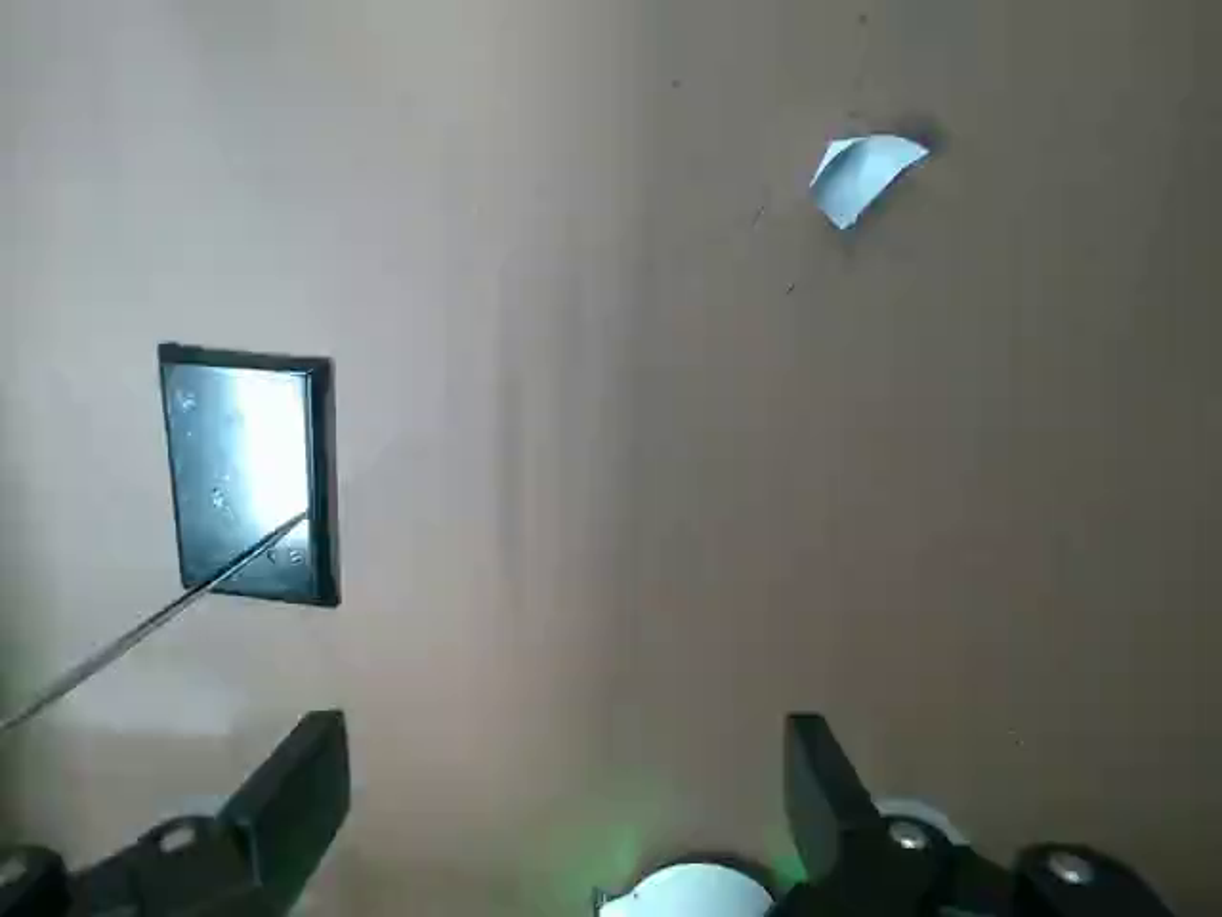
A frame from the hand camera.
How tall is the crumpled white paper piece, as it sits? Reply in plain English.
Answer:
I'd say 1.7 cm.
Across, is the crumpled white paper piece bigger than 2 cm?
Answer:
yes
